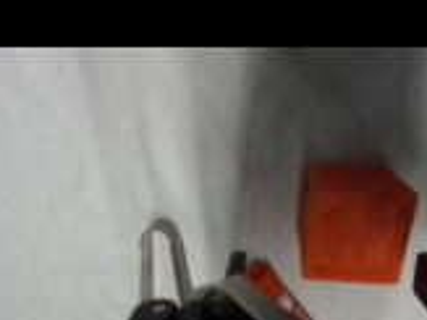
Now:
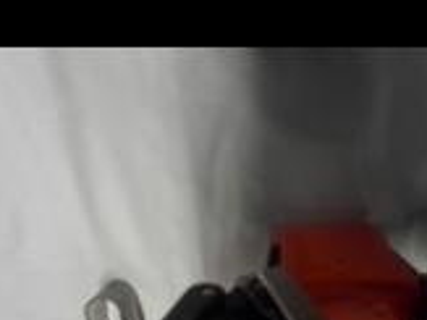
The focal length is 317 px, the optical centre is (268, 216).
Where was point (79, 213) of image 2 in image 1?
[136, 158]
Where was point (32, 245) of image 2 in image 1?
[93, 186]
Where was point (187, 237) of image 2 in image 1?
[226, 180]
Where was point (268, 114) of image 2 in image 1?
[300, 74]
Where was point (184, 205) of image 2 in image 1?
[226, 153]
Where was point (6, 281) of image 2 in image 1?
[67, 219]
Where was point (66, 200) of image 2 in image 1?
[125, 147]
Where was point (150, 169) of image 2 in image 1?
[199, 120]
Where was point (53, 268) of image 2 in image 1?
[109, 208]
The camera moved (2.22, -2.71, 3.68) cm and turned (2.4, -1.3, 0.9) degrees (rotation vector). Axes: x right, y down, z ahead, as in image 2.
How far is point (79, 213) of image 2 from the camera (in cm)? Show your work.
In image 1: (136, 158)
Lens distortion: small
Without the rotation = (136, 158) rotated by (-2.4, 1.3, -0.9) degrees = (144, 174)
Disparity in x = 144 − 79 = 65 px
Pixels from centre = 144 − 268 = -124 px
Depth = (focal length × move right − pixels from centre × move ahead) / disparity = (317 × 2.22 − (-124) × 3.68) / 65 = (703.74 − (-456.32)) / 65 = 1160.06 / 65 = 17.8 cm
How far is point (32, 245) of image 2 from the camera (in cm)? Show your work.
In image 1: (93, 186)
Lens distortion: small
Without the rotation = (93, 186) rotated by (-2.4, 1.3, -0.9) degrees = (102, 202)
Disparity in x = 102 − 32 = 70 px
Pixels from centre = 102 − 268 = -166 px
Depth = (focal length × move right − pixels from centre × move ahead) / disparity = (317 × 2.22 − (-166) × 3.68) / 70 = (703.74 − (-610.88)) / 70 = 1314.62 / 70 = 18.8 cm
